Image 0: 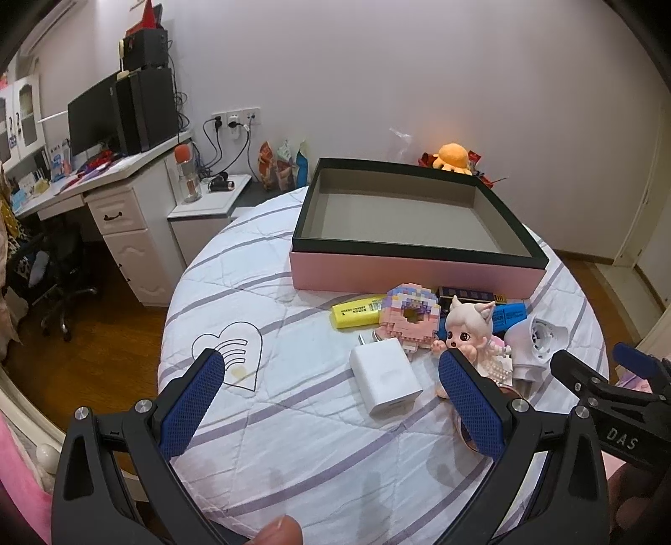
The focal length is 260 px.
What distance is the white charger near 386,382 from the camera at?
167 mm
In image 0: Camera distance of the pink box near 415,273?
236 mm
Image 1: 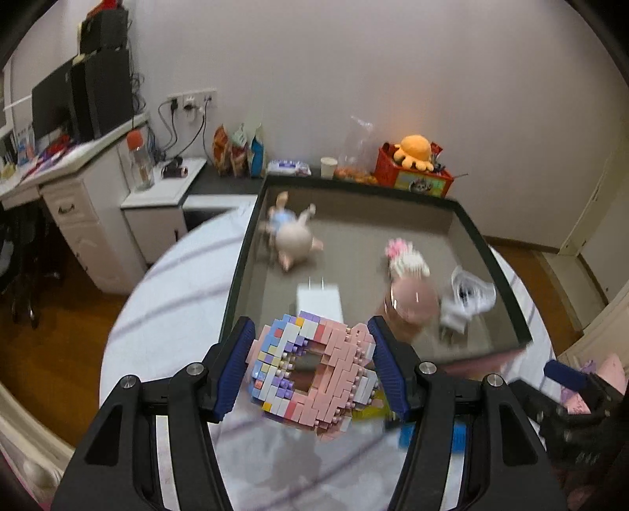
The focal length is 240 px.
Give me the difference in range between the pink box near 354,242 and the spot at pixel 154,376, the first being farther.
140 mm
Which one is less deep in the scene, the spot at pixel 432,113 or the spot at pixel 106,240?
the spot at pixel 106,240
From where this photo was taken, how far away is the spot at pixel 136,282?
945 mm
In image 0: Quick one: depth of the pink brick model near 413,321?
206 mm
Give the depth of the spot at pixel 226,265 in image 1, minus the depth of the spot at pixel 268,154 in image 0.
-817 mm
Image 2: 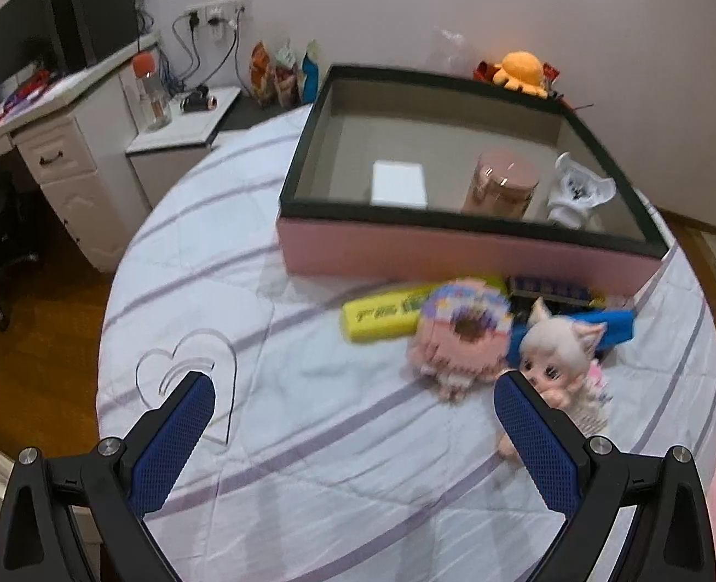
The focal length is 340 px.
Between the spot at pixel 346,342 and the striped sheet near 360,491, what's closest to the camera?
the striped sheet near 360,491
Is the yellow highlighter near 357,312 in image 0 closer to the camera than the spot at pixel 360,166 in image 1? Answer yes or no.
yes
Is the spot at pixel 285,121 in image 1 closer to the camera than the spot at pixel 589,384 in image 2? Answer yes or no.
no
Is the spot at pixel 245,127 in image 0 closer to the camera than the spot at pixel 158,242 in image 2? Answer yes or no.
no
